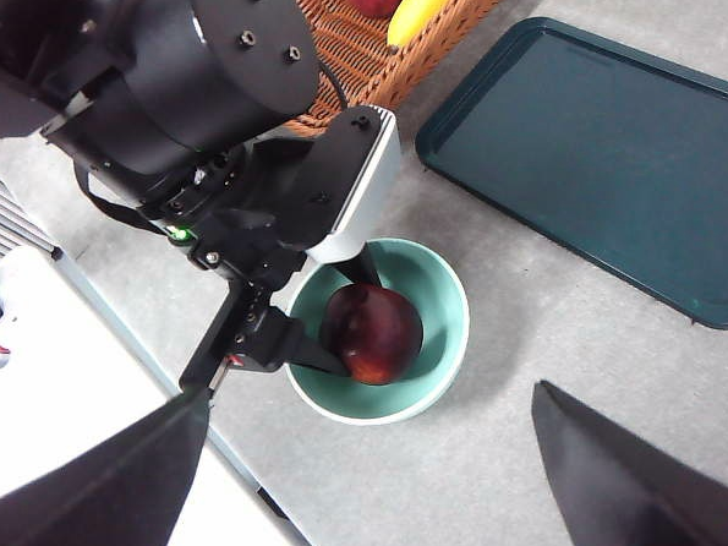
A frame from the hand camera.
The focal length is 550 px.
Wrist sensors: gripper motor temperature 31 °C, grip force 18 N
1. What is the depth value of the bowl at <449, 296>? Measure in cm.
35.1 cm.
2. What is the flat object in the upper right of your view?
It is a dark blue-green rectangular tray with rounded corners.
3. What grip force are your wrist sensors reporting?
The reported grip force is 18 N.
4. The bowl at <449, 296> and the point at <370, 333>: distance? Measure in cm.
6.2 cm.
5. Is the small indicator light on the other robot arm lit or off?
Lit, glowing green.
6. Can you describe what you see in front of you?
A black robot arm reaches its gripper into a mint-green bowl, around a dark red round fruit. A dark rectangular tray and a woven basket with fruit sit nearby on a grey surface. A white surface is on the left, and your own gripper's dark fingers show at the lower edges.
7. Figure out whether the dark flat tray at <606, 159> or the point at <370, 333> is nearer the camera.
The point at <370, 333>.
